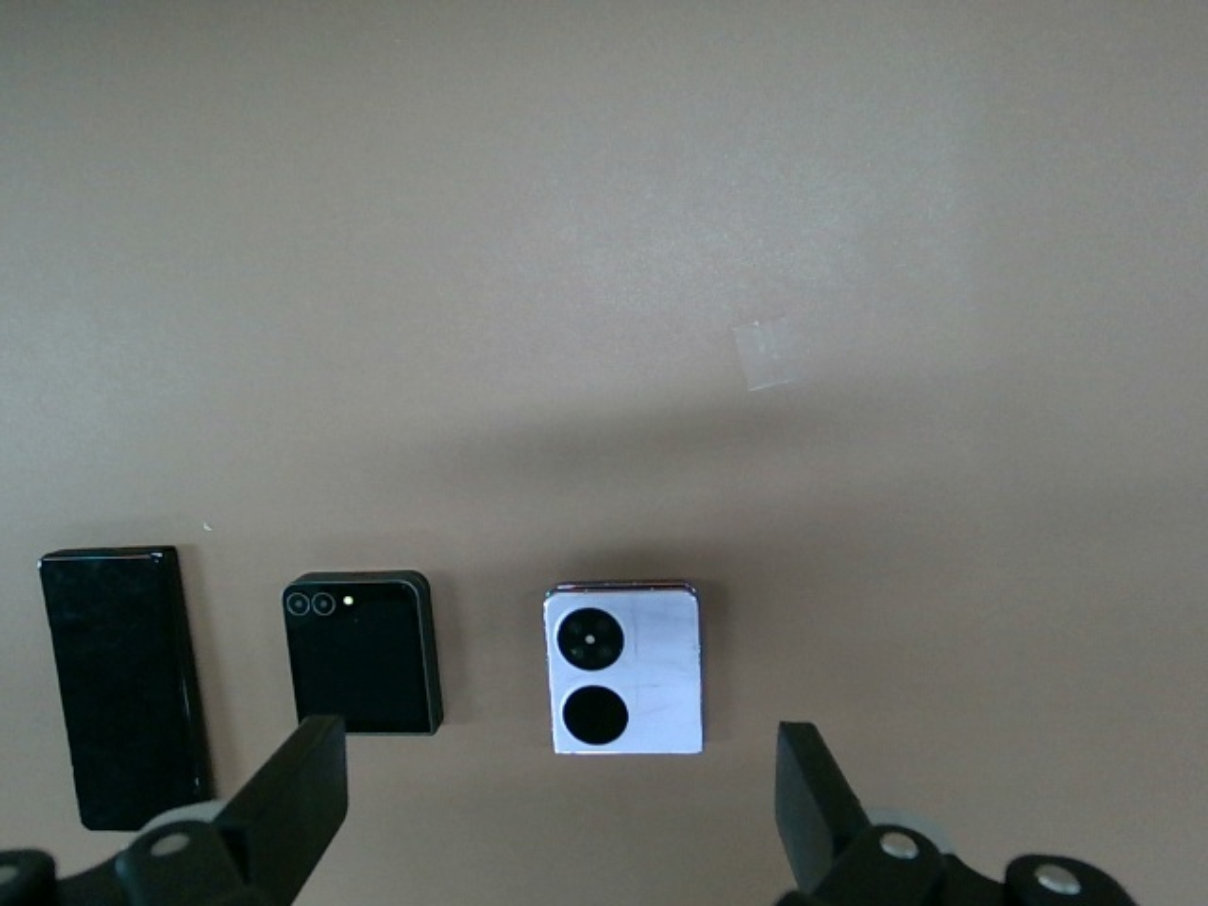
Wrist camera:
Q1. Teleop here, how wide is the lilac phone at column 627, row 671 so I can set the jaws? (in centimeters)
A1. I'd estimate 7.5 centimeters.

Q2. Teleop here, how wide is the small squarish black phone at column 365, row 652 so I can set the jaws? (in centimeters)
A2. I'd estimate 7.4 centimeters.

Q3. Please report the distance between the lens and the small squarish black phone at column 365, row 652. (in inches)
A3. Somewhere near 14.3 inches.

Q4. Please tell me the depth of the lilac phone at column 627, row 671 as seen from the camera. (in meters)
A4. Around 0.351 meters.

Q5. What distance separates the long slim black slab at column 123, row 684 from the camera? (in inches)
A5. Looks like 15.1 inches.

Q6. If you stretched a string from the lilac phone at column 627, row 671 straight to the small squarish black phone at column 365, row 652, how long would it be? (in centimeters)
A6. Best guess: 13.1 centimeters.

